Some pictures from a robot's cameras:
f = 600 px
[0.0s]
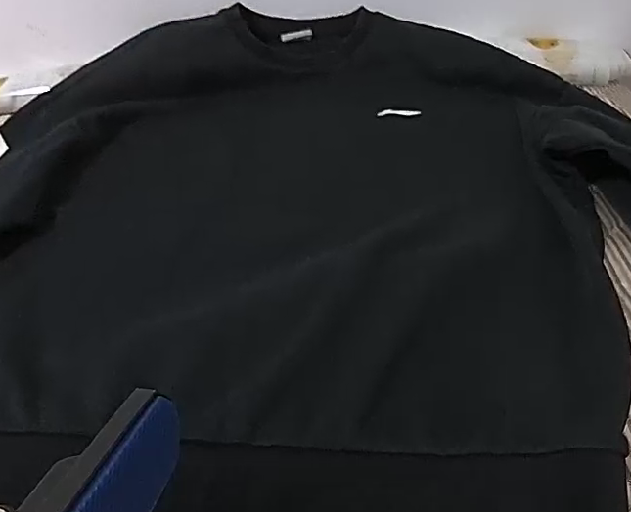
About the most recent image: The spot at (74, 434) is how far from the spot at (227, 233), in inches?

7.9

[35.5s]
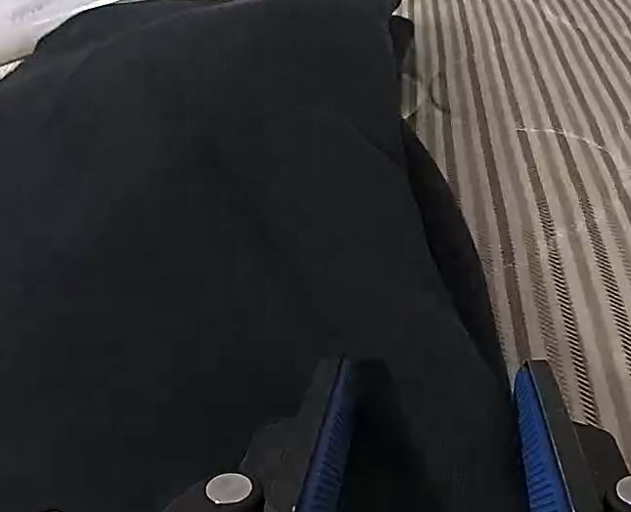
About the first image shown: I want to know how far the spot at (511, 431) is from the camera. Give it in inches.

11.7

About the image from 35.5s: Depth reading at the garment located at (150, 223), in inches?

6.4

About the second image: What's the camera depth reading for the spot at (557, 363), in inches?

6.4

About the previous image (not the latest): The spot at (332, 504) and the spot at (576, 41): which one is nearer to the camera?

spot at (332, 504)

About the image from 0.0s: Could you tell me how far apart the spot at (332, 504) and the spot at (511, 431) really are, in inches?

4.0

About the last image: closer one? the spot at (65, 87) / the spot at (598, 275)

spot at (598, 275)

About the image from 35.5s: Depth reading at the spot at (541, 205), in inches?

8.2

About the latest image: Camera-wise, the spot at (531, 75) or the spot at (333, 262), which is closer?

spot at (333, 262)

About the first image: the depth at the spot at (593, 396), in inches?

11.9

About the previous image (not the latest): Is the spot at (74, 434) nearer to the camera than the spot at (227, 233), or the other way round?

spot at (74, 434)

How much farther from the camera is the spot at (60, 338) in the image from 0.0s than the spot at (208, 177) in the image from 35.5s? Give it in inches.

8.6

